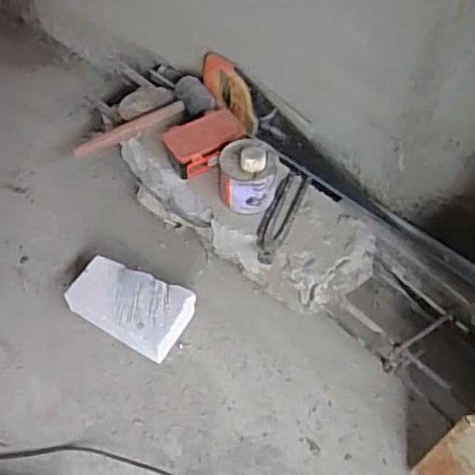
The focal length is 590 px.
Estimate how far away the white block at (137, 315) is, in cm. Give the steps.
Edge pixels: (81, 271), (182, 334)
True size parallel to the image plane ≈ 21.4 cm
Size in the image = √((182 − 81)² + (334 − 271)²) = 119 px
Depth = focal length × true size / size in the image = 590 × 21.4 / 119 = 106.1 cm
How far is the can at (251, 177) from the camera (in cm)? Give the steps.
Edge pixels: (247, 138), (247, 215)
True size parallel to the image plane ≈ 13.5 cm
Size in the image = 215 − 138 = 77 px
Depth = focal length × true size / size in the image = 590 × 13.5 / 77 = 103.4 cm
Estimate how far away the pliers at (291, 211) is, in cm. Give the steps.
Edge pixels: (303, 174), (260, 263)
True size parallel to the image plane ≈ 17.5 cm
Size in the image = √((303 − 260)² + (263 − 174)²) = 99 px
Depth = focal length × true size / size in the image = 590 × 17.5 / 99 = 104.3 cm
